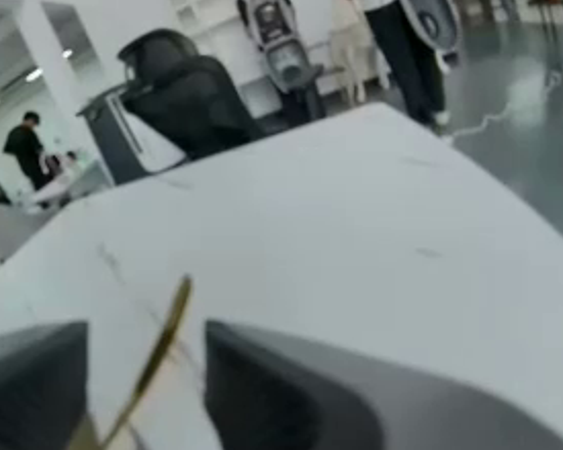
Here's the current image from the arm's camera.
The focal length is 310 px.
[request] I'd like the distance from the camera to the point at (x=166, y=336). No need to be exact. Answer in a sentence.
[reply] The point at (x=166, y=336) is at a depth of 0.2 m.
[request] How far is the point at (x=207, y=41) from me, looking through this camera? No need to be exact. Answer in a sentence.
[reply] The camera is separated from the point at (x=207, y=41) by 2.8 m.
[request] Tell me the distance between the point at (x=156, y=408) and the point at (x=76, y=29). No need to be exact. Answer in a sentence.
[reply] The vector from the point at (x=156, y=408) to the point at (x=76, y=29) has a length of 5.6 m.
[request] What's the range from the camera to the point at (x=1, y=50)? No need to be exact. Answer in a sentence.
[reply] In this image, the depth of the point at (x=1, y=50) is roughly 2.6 m.
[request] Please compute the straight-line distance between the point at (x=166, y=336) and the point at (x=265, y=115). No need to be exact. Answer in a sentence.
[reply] The point at (x=166, y=336) and the point at (x=265, y=115) sit about 3.4 m from each other.
